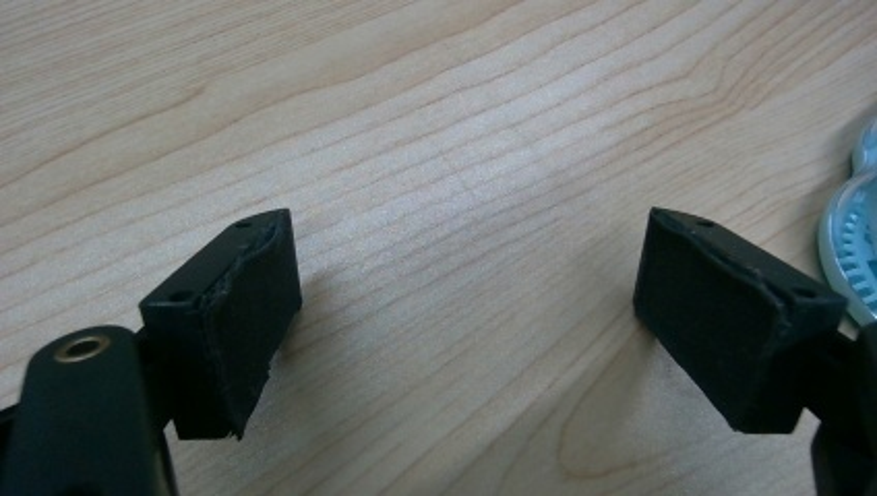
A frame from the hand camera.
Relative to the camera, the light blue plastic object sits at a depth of 101 mm.
